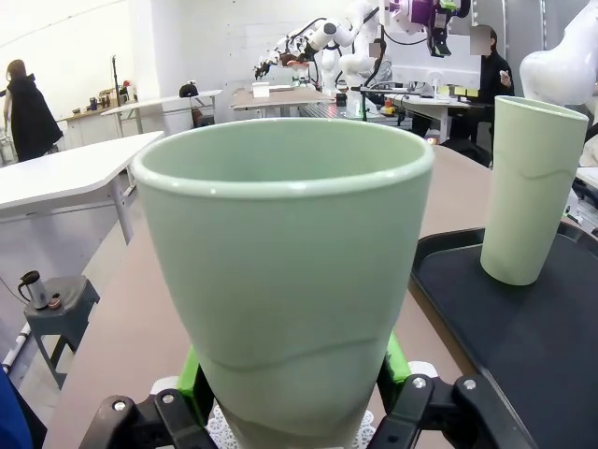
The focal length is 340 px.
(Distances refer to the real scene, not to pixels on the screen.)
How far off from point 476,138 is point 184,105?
2.975 meters

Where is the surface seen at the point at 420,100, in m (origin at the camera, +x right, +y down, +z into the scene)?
(0.766, -0.793, 1.868)

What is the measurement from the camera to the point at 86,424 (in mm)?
163

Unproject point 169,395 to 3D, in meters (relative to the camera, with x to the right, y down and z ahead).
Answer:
(-0.039, 0.051, 0.092)

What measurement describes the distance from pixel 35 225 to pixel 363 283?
3.729 meters

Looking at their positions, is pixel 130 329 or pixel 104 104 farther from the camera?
pixel 104 104

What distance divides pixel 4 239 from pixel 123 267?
3425 millimetres

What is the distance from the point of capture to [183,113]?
11.584 ft

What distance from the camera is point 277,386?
0.269 ft

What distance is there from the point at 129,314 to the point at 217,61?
4435 millimetres

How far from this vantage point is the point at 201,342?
0.082 m

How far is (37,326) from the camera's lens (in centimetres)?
97.4

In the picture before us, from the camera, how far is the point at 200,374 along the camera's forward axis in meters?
0.107

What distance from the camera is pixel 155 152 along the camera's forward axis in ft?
0.284

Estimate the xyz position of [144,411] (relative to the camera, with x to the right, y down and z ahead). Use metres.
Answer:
(-0.046, 0.055, 0.086)

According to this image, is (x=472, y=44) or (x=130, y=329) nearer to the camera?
(x=130, y=329)

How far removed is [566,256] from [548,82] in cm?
42.4

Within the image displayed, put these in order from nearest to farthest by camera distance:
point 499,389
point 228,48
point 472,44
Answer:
point 499,389 < point 472,44 < point 228,48

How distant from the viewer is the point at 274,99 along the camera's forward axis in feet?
6.195

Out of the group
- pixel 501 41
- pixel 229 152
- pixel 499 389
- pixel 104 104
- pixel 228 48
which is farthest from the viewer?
pixel 228 48

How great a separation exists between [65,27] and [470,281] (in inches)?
203.91

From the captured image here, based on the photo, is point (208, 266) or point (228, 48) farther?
point (228, 48)

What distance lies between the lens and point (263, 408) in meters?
0.089
